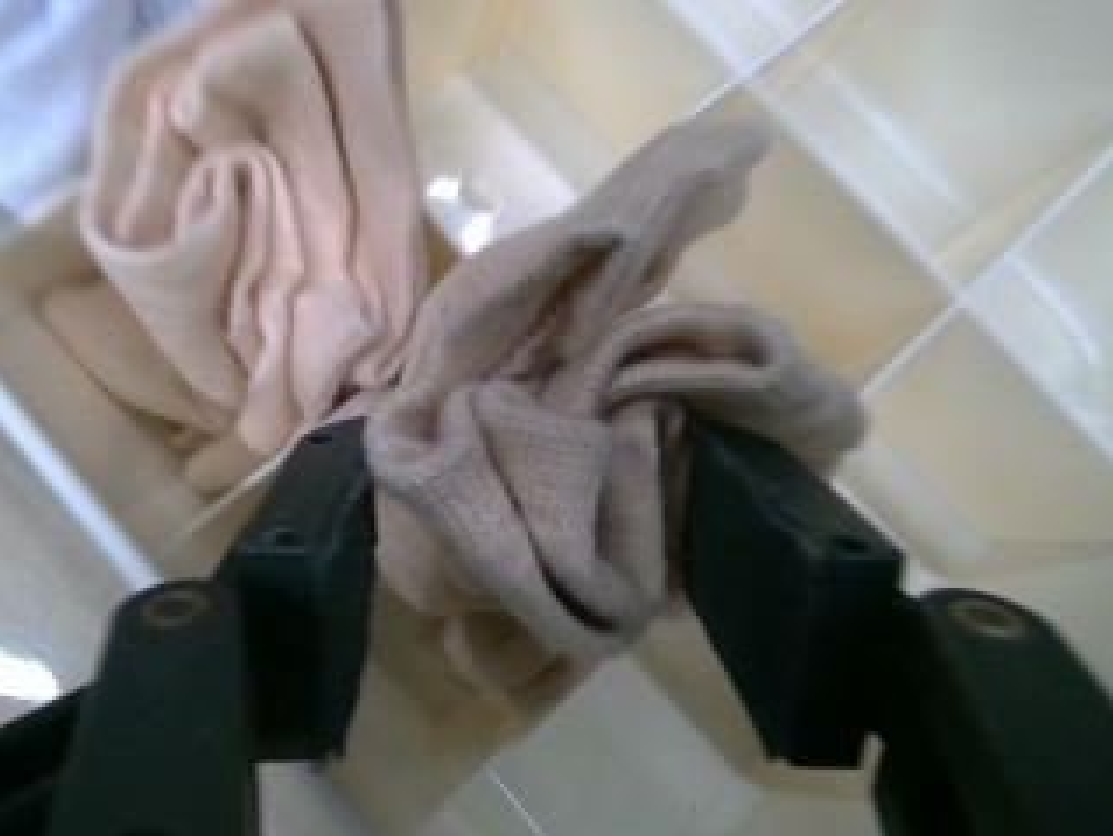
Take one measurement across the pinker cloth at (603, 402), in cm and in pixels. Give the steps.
Physical size ≈ 4.0 cm
Opposite edges: (500, 242), (678, 519)
Size in pixels = sqrt((678 - 500)^2 + (519 - 242)^2) = 329 px
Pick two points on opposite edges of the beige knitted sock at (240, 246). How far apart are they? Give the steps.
Physical size ≈ 4.8 cm
Opposite edges: (89, 246), (418, 246)
Size in pixels = 418 - 89 = 329 px
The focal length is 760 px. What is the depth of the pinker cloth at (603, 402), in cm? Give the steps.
Distance = focal length * physical size / size in pixels = 760 * 4.0 / 329 = 9.2 cm
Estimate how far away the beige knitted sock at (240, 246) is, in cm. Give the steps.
Distance = focal length * physical size / size in pixels = 760 * 4.8 / 329 = 11.1 cm
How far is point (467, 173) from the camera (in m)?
0.183
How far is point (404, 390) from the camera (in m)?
0.091
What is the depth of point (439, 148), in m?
0.184
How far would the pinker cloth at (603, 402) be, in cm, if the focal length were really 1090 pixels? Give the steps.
Distance = focal length * physical size / size in pixels = 1090 * 4.0 / 329 = 13.3 cm
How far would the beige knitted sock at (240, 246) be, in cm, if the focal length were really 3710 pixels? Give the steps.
Distance = focal length * physical size / size in pixels = 3710 * 4.8 / 329 = 54.1 cm
